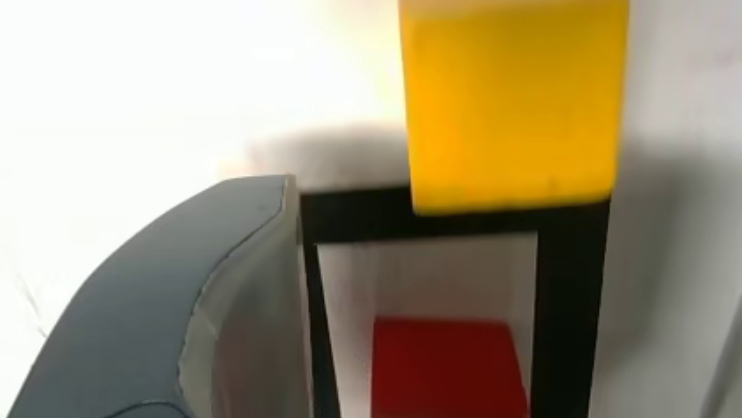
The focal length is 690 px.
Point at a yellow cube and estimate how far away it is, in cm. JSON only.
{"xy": [513, 52], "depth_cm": 12.5}
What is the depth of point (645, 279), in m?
0.191
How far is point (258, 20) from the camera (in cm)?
16.8
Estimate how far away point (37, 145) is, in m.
0.194
